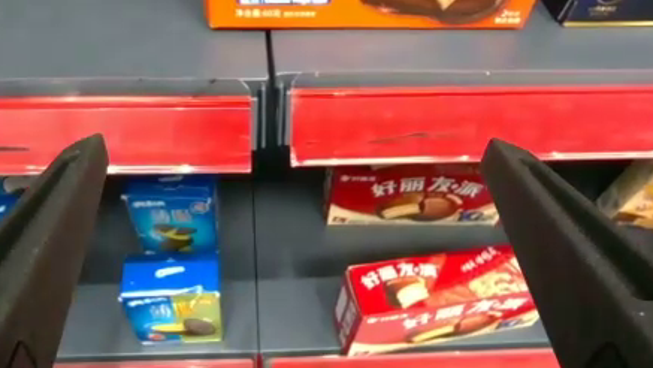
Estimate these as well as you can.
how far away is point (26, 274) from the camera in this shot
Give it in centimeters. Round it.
7 centimeters.
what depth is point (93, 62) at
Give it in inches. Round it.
9 inches.
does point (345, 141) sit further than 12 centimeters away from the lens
Yes.
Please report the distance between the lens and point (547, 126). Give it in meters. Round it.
0.27 meters.
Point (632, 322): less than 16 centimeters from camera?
Yes.
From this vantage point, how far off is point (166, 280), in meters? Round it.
0.44 meters.
